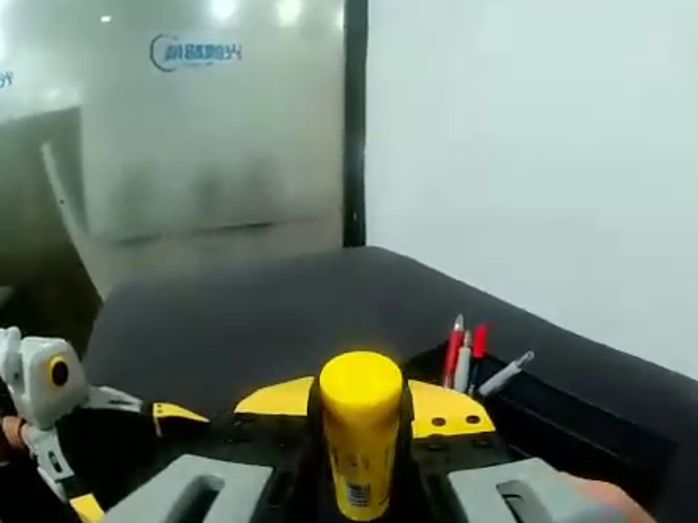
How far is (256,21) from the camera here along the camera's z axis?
67.3cm

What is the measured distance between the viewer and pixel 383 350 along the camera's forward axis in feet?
1.450

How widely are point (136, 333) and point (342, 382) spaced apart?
0.490 metres

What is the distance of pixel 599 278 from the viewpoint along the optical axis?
391 millimetres

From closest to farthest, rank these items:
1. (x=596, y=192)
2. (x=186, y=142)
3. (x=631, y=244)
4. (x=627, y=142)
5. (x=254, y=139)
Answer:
(x=627, y=142)
(x=631, y=244)
(x=596, y=192)
(x=186, y=142)
(x=254, y=139)

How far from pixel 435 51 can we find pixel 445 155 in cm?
23.1

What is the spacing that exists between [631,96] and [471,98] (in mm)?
310

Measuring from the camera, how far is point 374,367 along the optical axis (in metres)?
0.116

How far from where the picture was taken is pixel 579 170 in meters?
0.390

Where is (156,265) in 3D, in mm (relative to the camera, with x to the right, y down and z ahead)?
(-505, 21, 774)

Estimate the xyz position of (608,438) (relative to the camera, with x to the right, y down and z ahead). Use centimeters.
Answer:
(16.2, 12.1, 14.2)

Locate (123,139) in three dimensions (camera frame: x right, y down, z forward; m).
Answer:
(-0.553, -0.277, 0.633)

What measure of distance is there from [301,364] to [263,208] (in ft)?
1.791

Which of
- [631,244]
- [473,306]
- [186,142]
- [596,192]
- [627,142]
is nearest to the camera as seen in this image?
[627,142]

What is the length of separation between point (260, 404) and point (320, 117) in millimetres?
871

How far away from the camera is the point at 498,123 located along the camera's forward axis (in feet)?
1.643

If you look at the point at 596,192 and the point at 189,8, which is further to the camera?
the point at 189,8

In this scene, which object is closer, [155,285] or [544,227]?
[544,227]

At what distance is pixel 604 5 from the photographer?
25.4 cm

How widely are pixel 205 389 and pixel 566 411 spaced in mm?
365

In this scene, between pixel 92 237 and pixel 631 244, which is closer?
pixel 631 244

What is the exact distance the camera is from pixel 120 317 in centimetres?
49.2

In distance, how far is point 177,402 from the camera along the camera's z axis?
322mm
